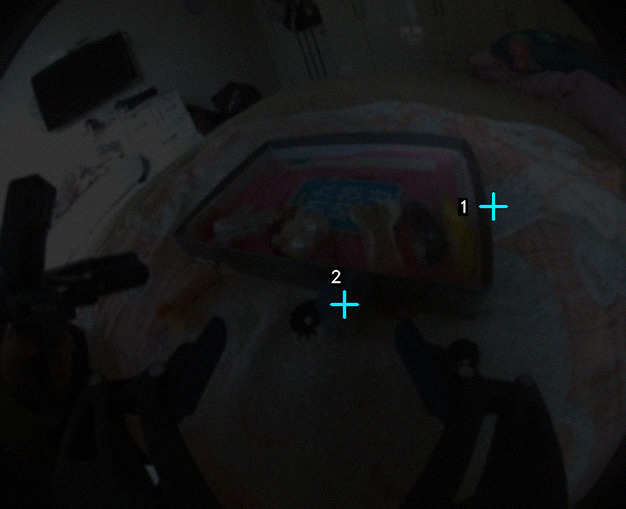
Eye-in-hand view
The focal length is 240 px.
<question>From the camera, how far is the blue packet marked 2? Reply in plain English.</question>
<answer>The camera sees the blue packet marked 2 at a depth of 5.3 inches.</answer>
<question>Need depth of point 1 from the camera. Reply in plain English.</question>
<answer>The camera is separated from point 1 by 7.4 inches.</answer>
